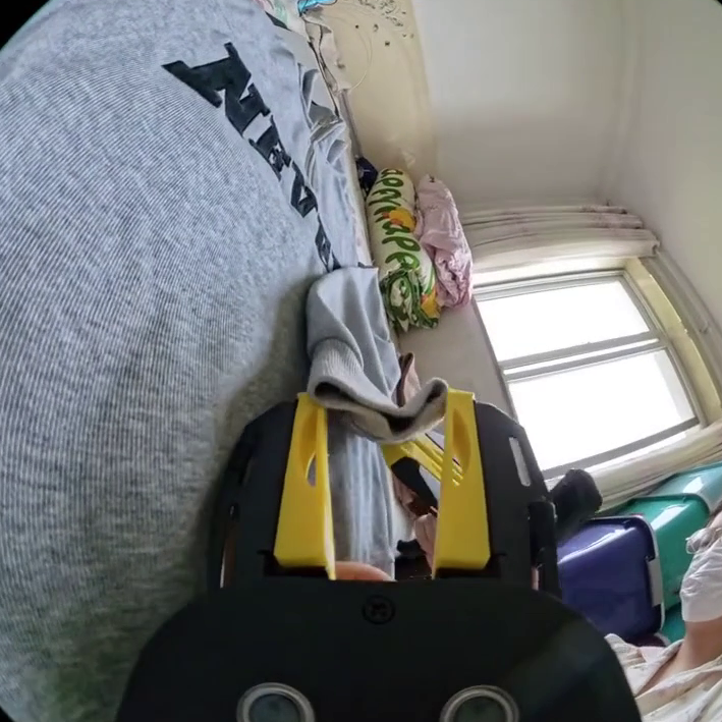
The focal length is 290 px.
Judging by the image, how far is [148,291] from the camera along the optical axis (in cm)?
11.5

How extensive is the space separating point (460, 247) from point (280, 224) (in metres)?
1.762

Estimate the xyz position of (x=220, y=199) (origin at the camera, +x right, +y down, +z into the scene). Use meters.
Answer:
(-0.102, -0.117, 0.176)

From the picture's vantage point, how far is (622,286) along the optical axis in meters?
2.127

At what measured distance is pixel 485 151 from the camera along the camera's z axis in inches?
82.86

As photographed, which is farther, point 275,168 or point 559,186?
point 559,186

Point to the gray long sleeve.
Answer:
(98, 316)

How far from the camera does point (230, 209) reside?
189 millimetres

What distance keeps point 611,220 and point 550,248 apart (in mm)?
880

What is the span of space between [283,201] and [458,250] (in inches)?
66.63

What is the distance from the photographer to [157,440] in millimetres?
101

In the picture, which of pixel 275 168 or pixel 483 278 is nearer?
pixel 275 168

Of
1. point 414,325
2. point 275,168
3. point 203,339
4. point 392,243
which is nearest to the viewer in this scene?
point 203,339

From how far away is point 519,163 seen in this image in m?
2.126

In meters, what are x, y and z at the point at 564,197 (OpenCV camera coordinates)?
(2.082, -1.789, 2.263)

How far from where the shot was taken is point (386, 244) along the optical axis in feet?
5.466

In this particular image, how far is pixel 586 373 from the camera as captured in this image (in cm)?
189.8

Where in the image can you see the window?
(587, 366)

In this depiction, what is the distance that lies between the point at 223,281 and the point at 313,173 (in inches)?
14.82
